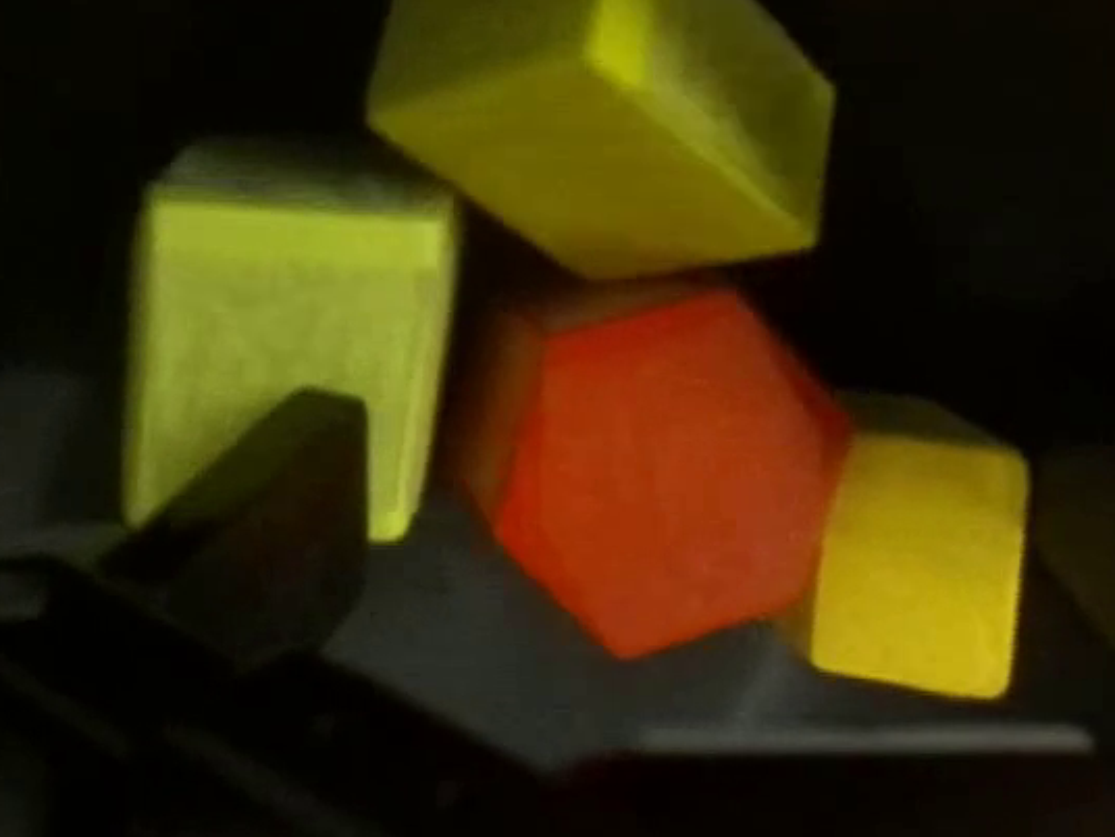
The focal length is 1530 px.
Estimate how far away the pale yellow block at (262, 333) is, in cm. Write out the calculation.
Actual size ~ 3.0 cm
Opposite edges: (129, 323), (449, 348)
Apparent size = sqrt((449 - 129)**2 + (348 - 323)**2) = 321 px
Depth = focal length * actual size / apparent size = 1530 * 3.0 / 321 = 14.3 cm
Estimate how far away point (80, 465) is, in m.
0.168
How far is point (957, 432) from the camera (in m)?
0.146
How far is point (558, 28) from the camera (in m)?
0.124
